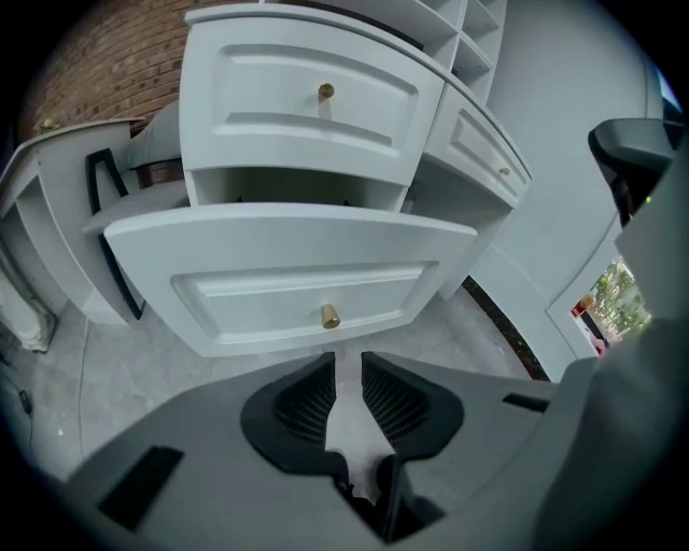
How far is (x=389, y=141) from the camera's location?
221 mm

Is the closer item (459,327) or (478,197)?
(478,197)

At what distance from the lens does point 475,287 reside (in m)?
0.95

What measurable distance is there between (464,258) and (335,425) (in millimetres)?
908

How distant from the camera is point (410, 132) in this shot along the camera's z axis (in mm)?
214

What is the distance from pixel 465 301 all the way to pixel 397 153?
1.05 meters

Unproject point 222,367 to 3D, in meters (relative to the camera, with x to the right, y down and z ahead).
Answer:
(-0.419, 0.314, 0.429)

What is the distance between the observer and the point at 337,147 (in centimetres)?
20.9

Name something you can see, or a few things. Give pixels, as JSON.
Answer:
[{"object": "small brass knob", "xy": [329, 318]}]

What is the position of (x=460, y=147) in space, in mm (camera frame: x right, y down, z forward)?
(241, -270, 250)

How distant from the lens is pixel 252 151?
0.575ft

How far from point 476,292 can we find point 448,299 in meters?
0.30

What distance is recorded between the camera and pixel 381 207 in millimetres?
318

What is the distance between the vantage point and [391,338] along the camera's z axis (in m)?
0.64

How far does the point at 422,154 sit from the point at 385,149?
0.09 meters

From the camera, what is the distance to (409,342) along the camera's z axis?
0.64 metres

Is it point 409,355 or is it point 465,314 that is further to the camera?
point 465,314

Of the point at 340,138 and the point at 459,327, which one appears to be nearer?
the point at 340,138
